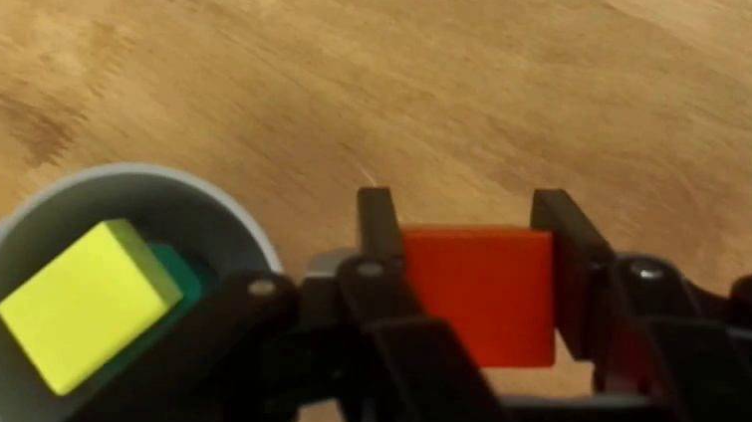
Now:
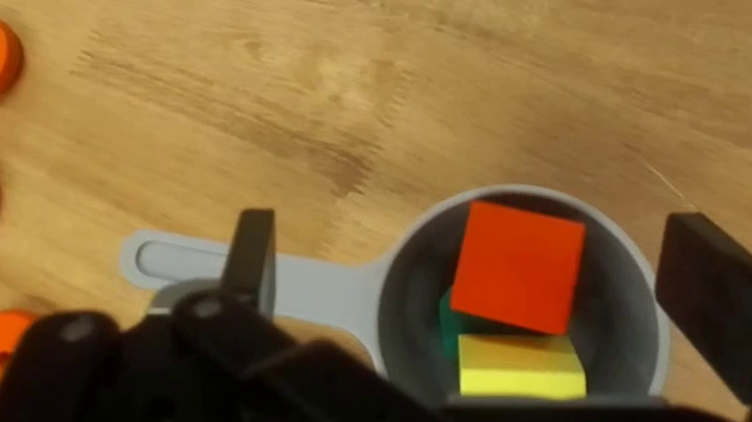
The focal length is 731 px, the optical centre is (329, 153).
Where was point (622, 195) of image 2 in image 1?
[330, 198]
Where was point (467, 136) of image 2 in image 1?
[180, 116]
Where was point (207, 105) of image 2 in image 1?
out of view
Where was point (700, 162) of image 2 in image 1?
[415, 172]
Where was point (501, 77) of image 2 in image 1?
[226, 57]
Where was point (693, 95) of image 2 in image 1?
[419, 100]
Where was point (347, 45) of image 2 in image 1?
[68, 2]
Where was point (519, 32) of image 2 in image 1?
[252, 12]
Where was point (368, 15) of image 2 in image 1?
out of view
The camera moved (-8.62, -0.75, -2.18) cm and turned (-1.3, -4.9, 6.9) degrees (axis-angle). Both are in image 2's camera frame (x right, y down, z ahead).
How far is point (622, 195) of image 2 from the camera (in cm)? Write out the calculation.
Same point in image 1: (330, 198)
Lens distortion: small
Without the rotation = (330, 198) rotated by (1.3, 4.9, -6.9) degrees = (397, 177)
Shift in x = 397 − 622 = -225 px
Pixels from centre = 397 − 329 = 68 px
Depth = (focal length × move right − pixels from centre × move ahead) / shift = (731 × (-8.62) − 68 × (-2.18)) / (-225) = (-6301.22 − (-148.24)) / (-225) = -6152.98 / (-225) = 27.3 cm
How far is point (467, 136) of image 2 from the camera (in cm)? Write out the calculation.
Same point in image 1: (180, 116)
Lens distortion: small
Without the rotation = (180, 116) rotated by (1.3, 4.9, -6.9) degrees = (240, 114)
Shift in x = 240 − 467 = -227 px
Pixels from centre = 240 − 329 = -89 px
Depth = (focal length × move right − pixels from centre × move ahead) / shift = (731 × (-8.62) − (-89) × (-2.18)) / (-227) = (-6301.22 − 194.02) / (-227) = -6495.24 / (-227) = 28.6 cm
